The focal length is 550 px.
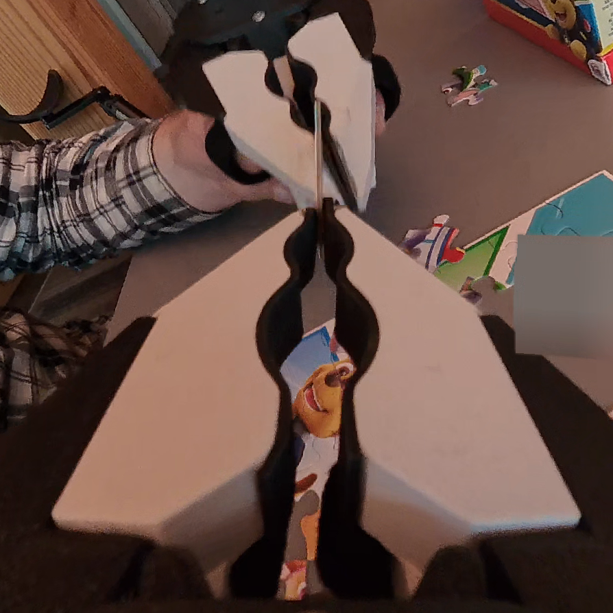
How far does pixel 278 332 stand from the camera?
10.0 cm

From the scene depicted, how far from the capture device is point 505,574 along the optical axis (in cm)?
6.1

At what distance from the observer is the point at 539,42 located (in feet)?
1.198

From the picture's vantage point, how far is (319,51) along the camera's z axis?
213mm

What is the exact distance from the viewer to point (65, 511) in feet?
0.221

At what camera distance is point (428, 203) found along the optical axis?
325 millimetres
